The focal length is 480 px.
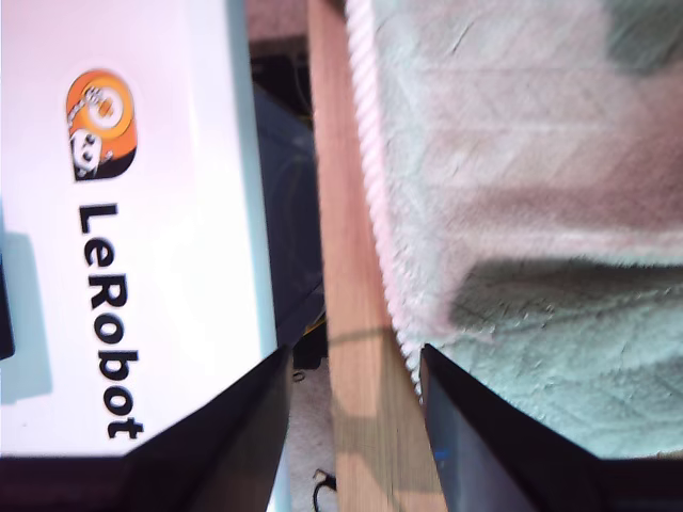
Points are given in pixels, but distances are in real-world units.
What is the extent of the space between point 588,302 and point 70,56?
234 mm

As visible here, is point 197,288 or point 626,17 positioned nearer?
point 626,17

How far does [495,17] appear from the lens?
0.171 metres

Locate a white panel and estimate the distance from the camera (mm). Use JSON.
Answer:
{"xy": [161, 268], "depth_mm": 216}

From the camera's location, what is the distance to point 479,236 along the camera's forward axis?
18.2 centimetres

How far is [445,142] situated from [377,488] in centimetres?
14.6

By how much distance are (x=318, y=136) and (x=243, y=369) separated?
10.8cm

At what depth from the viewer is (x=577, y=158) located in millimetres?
168

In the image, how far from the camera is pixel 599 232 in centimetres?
16.8

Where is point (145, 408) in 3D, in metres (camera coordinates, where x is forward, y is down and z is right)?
(0.227, 0.070, -0.095)

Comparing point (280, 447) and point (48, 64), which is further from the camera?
point (48, 64)

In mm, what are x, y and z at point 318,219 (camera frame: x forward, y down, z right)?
(203, -17, -13)

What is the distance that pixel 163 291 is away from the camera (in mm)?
217

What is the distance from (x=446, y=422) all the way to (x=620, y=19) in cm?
14.6

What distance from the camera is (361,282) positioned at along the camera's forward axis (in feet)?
0.653

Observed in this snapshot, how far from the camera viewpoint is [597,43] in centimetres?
16.3

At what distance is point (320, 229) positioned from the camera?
0.660 ft

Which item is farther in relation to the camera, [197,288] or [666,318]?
[197,288]
